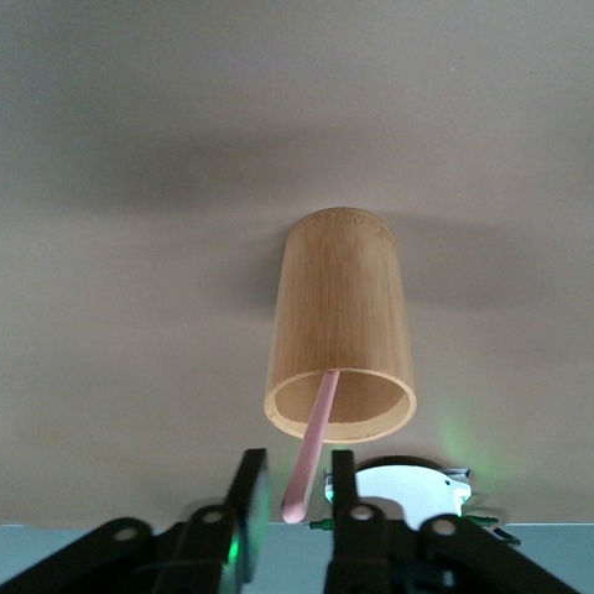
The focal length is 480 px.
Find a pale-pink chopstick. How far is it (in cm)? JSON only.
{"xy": [301, 482], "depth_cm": 16.4}
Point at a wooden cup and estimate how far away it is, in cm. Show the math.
Pixel: (340, 309)
Opposite edges: (276, 325), (406, 325)
Apparent size = 406 - 276 = 130 px
Actual size ≈ 7.5 cm
Depth = focal length · actual size / apparent size = 480 · 7.5 / 130 = 27.7 cm
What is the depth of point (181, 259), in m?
0.355
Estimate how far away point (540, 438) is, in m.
0.542
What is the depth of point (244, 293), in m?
0.381
